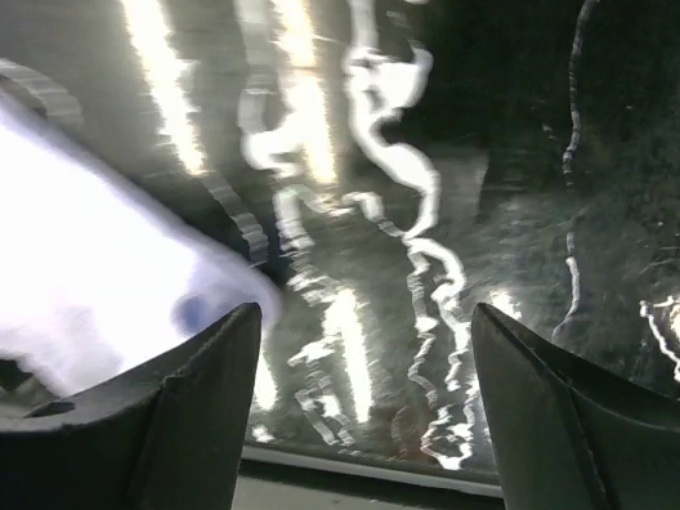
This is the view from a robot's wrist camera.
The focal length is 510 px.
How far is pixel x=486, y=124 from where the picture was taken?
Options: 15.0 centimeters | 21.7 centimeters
15.0 centimeters

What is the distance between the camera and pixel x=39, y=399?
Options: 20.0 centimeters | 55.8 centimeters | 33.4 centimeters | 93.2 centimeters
33.4 centimeters

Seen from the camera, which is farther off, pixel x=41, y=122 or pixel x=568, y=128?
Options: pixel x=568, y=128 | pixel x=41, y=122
pixel x=41, y=122

